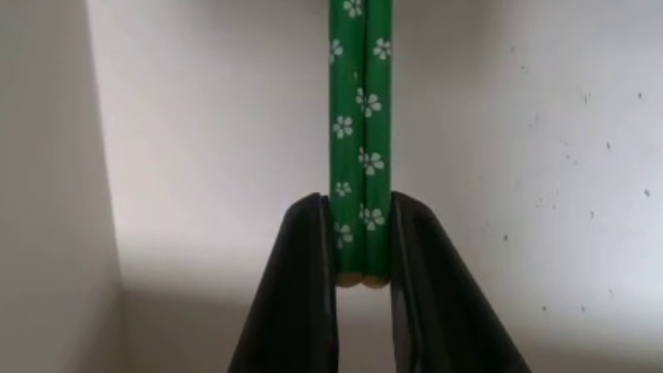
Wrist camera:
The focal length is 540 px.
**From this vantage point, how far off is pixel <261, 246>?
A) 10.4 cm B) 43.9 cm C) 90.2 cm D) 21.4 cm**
D)

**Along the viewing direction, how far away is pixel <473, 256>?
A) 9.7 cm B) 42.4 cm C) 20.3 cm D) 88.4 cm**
C)

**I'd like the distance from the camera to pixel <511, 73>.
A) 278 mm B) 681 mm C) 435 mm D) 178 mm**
D)

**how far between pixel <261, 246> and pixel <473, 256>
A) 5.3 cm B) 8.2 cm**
B)

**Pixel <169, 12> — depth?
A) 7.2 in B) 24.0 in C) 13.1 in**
A)

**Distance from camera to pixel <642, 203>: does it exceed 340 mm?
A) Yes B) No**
B)

